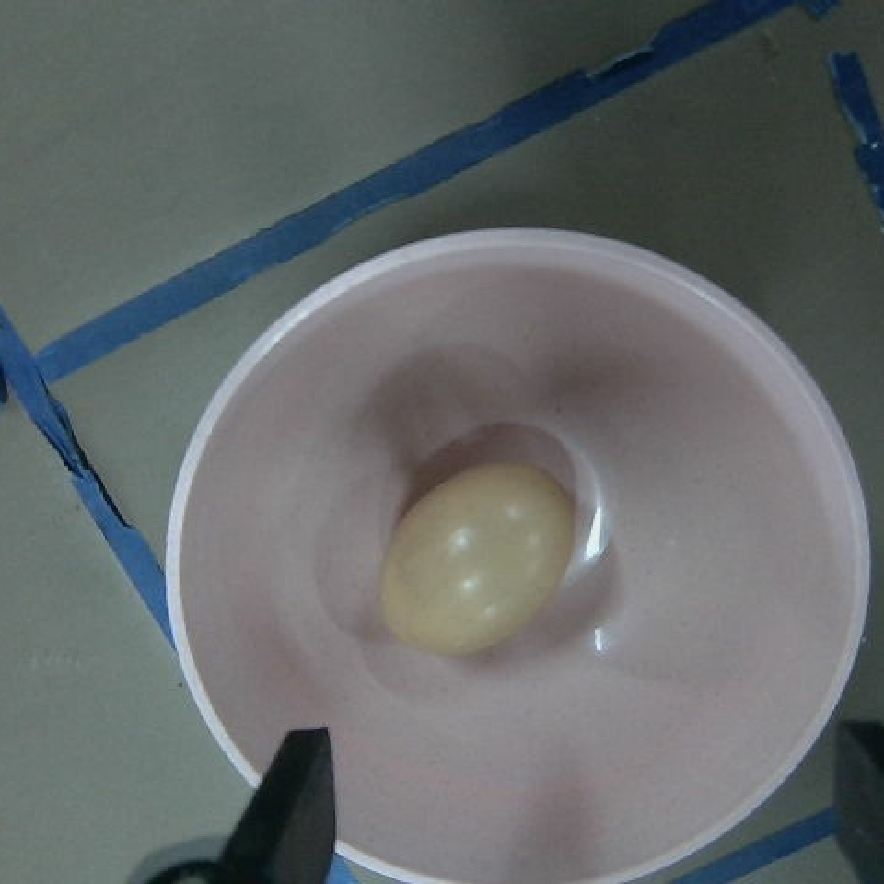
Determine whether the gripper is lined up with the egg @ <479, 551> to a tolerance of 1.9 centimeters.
no
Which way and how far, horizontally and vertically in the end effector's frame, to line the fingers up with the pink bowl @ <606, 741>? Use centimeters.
The gripper should go 1.2 centimeters to the right and 2.6 centimeters down.
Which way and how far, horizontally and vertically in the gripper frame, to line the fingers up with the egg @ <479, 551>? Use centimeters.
To center the egg @ <479, 551> on the tool axis, the gripper moves 2.0 centimeters to the left and 2.5 centimeters up.
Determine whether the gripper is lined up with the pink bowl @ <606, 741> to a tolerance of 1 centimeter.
no
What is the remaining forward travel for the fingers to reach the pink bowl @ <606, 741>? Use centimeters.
6.0 centimeters or so.
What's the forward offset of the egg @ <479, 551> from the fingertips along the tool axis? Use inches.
Roughly 2.2 inches.
